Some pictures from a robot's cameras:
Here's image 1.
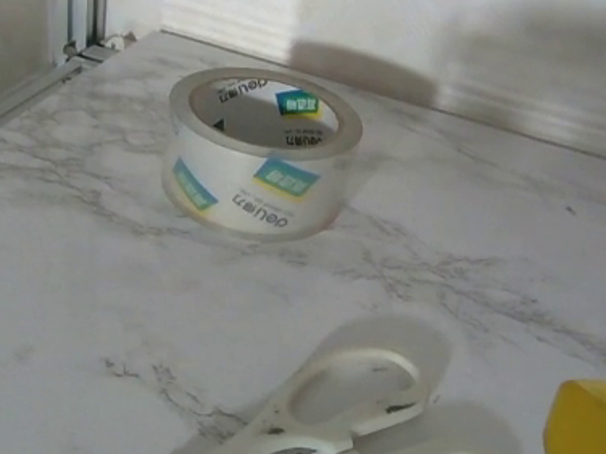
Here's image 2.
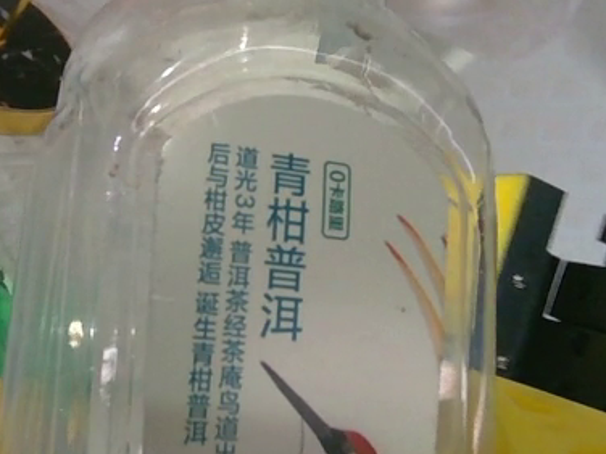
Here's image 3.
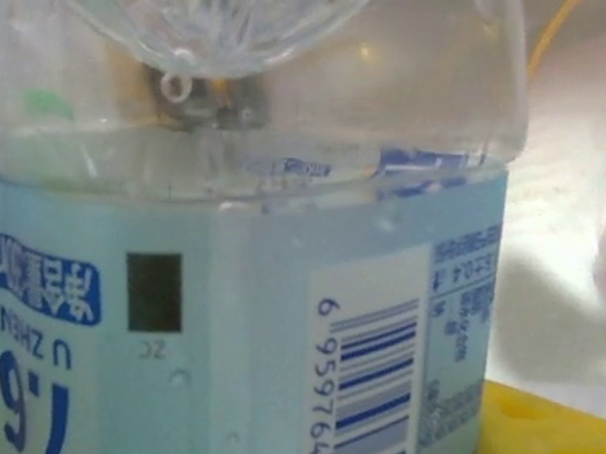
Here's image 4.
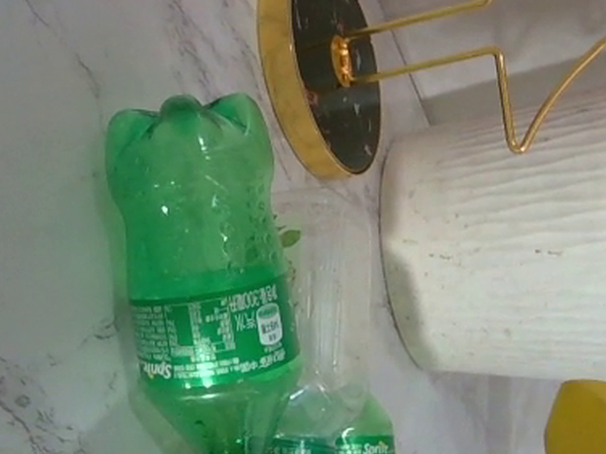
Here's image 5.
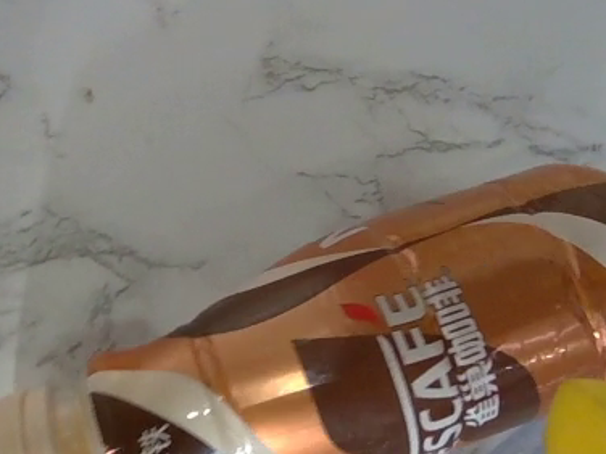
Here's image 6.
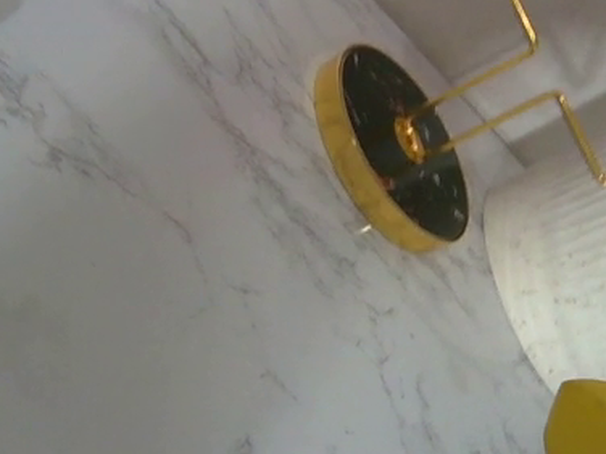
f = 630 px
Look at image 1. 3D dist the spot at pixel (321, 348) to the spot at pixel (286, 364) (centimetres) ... 1.9
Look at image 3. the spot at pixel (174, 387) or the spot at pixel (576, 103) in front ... spot at pixel (174, 387)
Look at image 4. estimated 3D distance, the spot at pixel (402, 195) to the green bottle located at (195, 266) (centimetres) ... 32.5
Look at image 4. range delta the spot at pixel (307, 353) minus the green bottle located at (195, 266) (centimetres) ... 5.1
